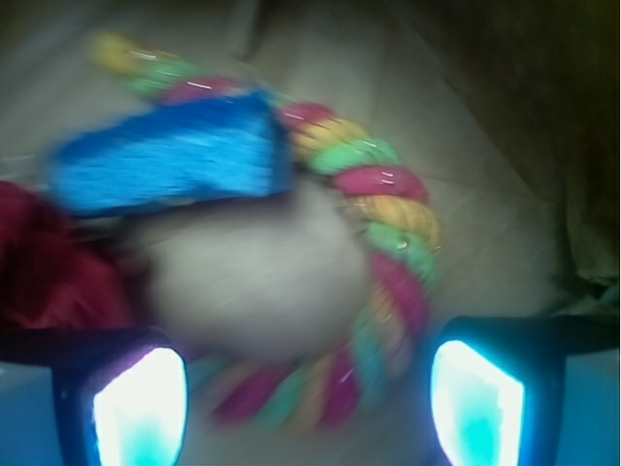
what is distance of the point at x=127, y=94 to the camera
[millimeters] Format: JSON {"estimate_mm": 104}
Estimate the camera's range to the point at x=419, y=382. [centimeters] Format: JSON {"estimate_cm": 9.7}
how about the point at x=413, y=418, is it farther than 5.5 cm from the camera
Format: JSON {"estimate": true}
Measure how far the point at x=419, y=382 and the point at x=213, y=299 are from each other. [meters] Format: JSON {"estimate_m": 0.069}
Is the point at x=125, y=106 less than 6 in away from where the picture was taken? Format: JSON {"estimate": true}
